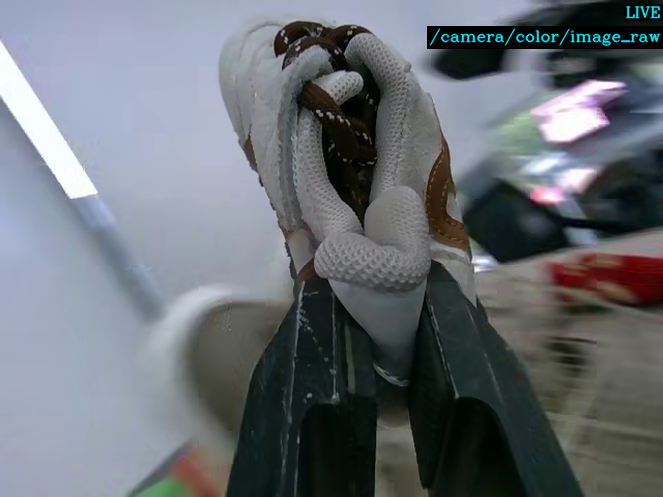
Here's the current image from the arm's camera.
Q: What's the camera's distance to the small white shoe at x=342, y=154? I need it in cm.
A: Close to 8.0 cm.
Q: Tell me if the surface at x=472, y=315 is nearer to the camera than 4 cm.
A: nope
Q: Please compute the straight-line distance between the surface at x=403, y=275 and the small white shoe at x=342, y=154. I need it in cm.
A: roughly 2.9 cm
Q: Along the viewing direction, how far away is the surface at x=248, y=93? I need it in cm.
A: About 9.7 cm.
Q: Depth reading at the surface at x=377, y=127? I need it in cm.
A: 8.4 cm.
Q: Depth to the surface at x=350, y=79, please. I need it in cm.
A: That's 8.2 cm.
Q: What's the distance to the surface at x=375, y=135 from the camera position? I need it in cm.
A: Looks like 8.4 cm.
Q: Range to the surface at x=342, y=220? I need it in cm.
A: It's 7.5 cm away.
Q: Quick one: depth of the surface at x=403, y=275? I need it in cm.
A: Its depth is about 6.4 cm.
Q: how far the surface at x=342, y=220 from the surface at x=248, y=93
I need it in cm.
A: About 4.5 cm.
